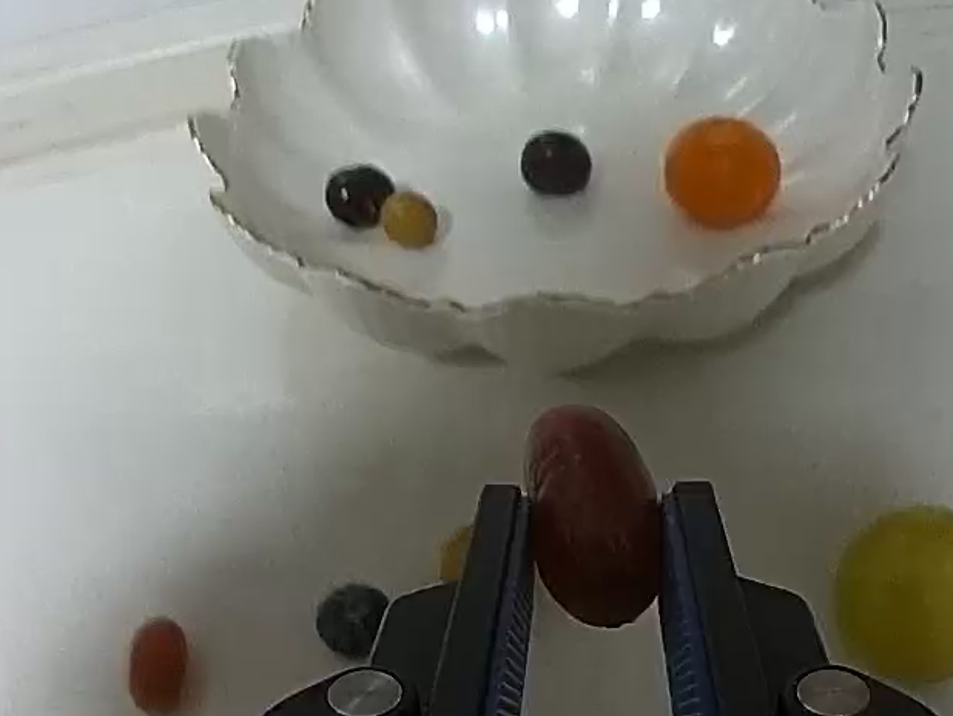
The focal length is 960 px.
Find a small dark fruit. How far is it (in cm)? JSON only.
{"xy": [352, 193], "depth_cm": 37.5}
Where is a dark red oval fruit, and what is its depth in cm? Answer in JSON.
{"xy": [592, 514], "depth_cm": 11.7}
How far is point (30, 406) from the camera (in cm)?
33.0
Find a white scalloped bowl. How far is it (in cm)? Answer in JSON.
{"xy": [438, 68], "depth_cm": 46.2}
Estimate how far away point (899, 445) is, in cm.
30.0
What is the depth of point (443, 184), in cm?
41.3
